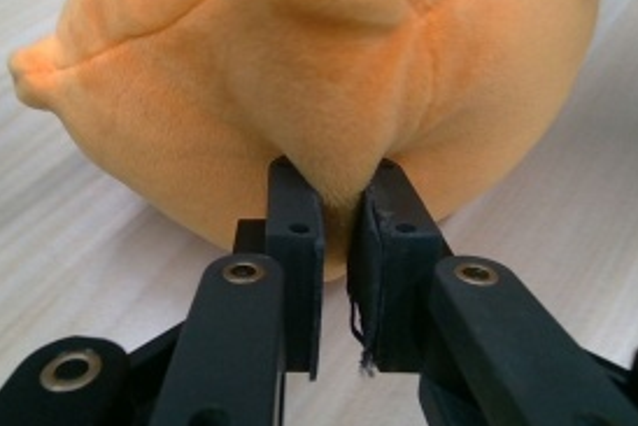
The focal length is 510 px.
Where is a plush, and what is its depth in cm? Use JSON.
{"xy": [334, 29], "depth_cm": 9.3}
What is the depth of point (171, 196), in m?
0.112
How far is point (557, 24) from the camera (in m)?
0.120
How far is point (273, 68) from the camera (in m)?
0.089
